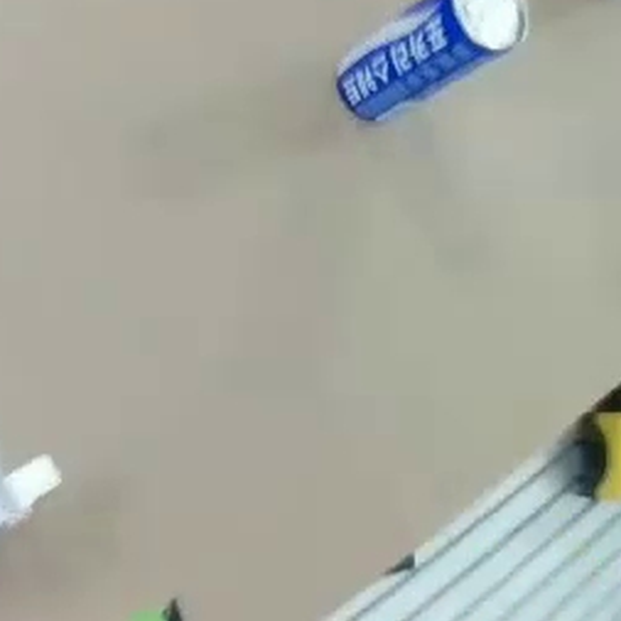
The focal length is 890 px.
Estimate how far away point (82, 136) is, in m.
0.465
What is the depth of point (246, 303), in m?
0.509
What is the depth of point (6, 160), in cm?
44.2
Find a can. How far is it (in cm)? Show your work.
Pixel: (435, 42)
Endpoints: (405, 7), (453, 79)
Size in pixels = sqrt((453 - 405)^2 + (79 - 7)^2) = 87 px
Actual size ≈ 4.9 cm
Distance = focal length * actual size / size in pixels = 890 * 4.9 / 87 = 50.1 cm
